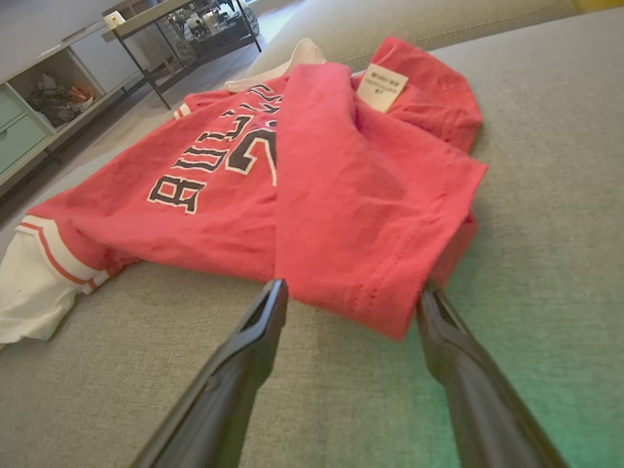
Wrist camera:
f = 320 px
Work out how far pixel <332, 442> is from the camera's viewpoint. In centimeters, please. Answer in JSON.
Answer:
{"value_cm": 9.5}
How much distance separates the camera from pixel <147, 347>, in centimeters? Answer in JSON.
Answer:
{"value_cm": 15.3}
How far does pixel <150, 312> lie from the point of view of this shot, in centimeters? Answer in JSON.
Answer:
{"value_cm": 16.8}
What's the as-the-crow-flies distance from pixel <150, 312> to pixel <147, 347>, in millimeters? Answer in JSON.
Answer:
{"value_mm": 20}
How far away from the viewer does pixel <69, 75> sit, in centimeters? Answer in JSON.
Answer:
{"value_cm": 195.1}
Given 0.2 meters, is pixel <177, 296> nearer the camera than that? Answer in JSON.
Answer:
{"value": true}
